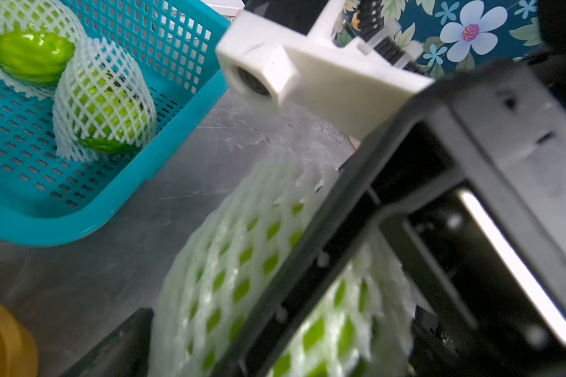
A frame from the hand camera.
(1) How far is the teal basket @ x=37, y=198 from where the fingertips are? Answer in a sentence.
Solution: Measured from the fingertips, the teal basket @ x=37, y=198 is 10 in away.
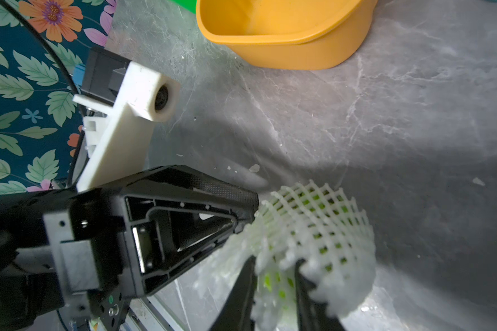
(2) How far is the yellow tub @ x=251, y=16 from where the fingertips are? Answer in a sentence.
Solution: Measured from the fingertips, the yellow tub @ x=251, y=16 is 10 in away.
